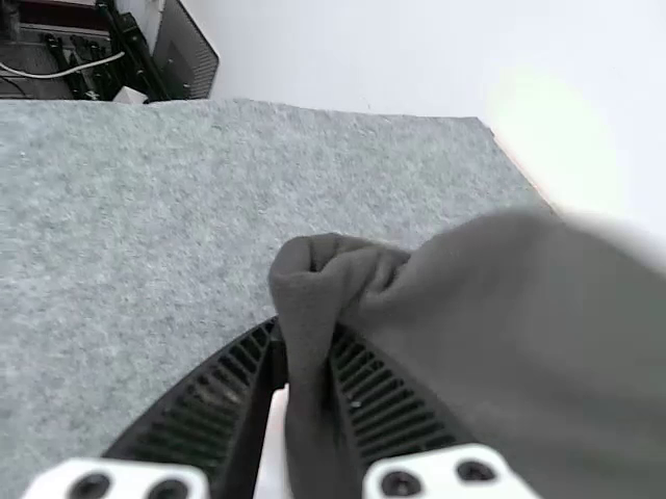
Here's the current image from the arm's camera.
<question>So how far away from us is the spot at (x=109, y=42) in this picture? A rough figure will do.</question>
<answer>Maybe 122 cm.</answer>
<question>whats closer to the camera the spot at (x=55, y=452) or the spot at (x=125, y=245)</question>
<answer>Looks like the spot at (x=55, y=452).</answer>
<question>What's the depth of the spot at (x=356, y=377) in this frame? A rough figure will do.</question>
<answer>I'd say 11 cm.</answer>
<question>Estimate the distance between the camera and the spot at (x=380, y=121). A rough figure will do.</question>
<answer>Estimated at 44 cm.</answer>
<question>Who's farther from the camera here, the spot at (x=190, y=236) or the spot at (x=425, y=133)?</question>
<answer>It would be the spot at (x=425, y=133).</answer>
